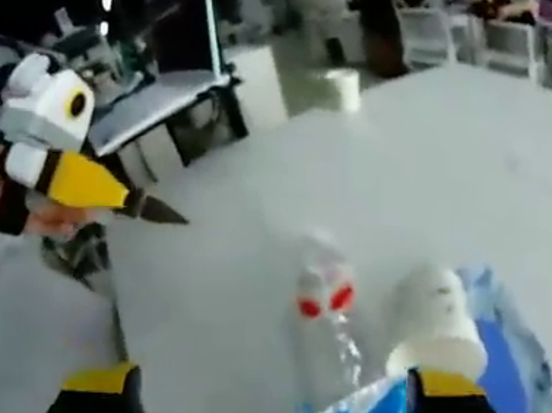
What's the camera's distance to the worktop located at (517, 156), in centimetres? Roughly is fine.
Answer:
about 40 cm
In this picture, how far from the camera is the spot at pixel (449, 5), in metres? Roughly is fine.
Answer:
about 2.32 m
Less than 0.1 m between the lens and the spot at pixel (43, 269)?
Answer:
no
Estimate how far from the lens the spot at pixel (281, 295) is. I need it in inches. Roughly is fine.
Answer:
about 12 in
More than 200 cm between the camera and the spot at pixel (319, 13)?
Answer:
yes
